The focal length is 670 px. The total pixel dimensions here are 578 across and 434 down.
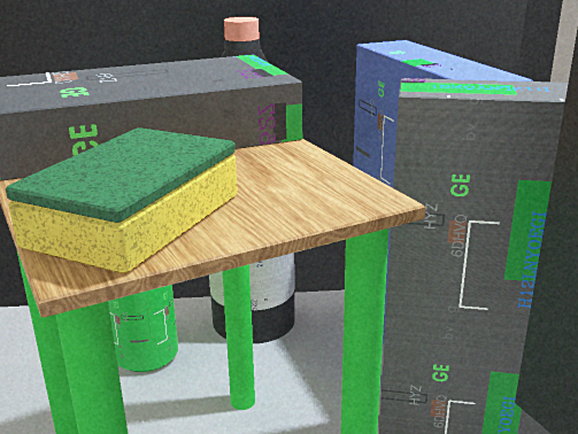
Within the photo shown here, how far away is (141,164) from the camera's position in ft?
0.98

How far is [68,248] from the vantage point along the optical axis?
0.901ft

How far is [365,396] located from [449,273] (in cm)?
12.2

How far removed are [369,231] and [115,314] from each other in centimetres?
35.8

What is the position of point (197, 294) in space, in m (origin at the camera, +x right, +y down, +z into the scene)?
(-0.161, 0.136, 1.170)

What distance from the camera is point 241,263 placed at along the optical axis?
0.947ft

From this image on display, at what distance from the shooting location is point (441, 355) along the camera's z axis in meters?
0.49

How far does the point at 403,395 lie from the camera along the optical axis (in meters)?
0.51

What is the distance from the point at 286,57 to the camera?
101.1 cm

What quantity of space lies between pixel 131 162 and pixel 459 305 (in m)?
0.27

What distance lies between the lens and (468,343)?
0.48 metres

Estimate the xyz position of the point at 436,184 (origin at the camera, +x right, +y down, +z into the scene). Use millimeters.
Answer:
(95, -21, 433)

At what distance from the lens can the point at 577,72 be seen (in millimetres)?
303

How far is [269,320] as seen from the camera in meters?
0.67

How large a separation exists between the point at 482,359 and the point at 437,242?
0.10 meters

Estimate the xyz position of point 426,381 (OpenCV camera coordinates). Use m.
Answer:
(0.103, 0.123, 0.498)

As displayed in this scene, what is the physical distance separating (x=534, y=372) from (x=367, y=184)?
5.49 inches
